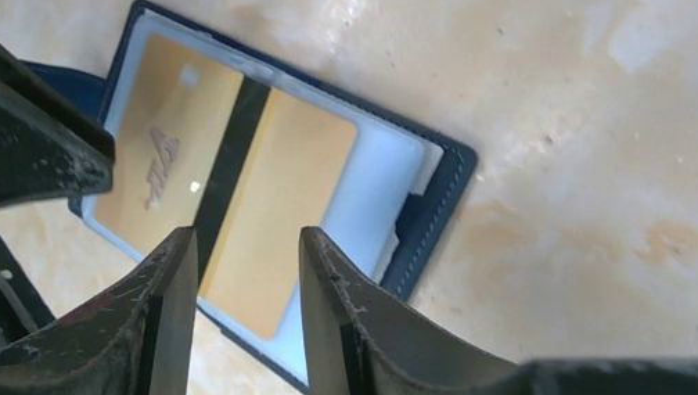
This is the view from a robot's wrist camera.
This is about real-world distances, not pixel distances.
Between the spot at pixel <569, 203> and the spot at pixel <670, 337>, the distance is forty-four millimetres.
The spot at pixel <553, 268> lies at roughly one hundred eighty-nine millimetres from the camera.
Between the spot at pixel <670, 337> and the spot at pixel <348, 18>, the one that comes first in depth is the spot at pixel <670, 337>.
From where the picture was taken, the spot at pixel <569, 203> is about one hundred eighty-five millimetres away.
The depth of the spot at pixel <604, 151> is one hundred eighty-one millimetres.
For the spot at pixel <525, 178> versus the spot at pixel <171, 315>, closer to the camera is the spot at pixel <171, 315>.
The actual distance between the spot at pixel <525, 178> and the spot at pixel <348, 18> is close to seventy-nine millimetres.
